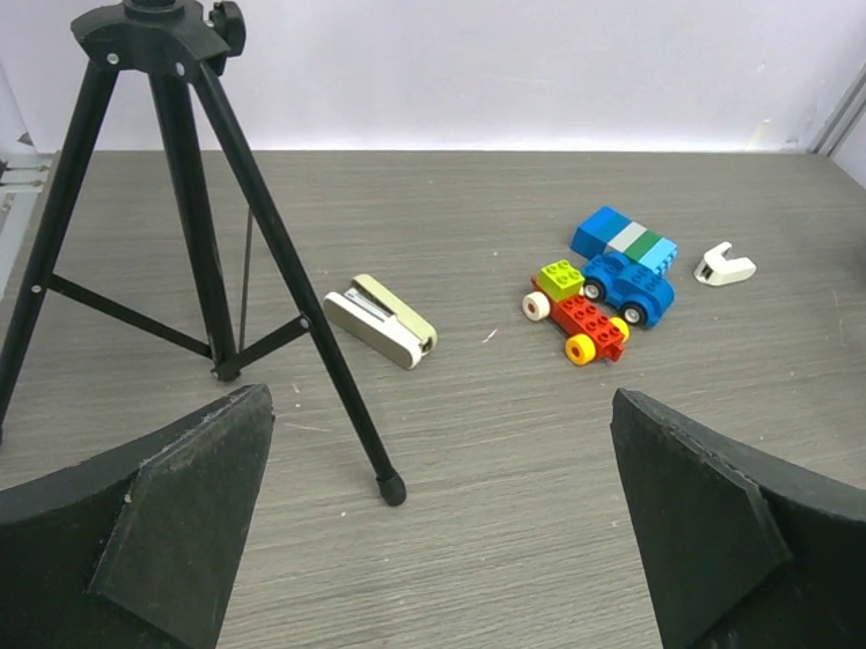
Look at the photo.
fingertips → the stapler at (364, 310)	38.1cm.
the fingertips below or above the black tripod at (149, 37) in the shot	Below.
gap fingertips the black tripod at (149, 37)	23.3cm.
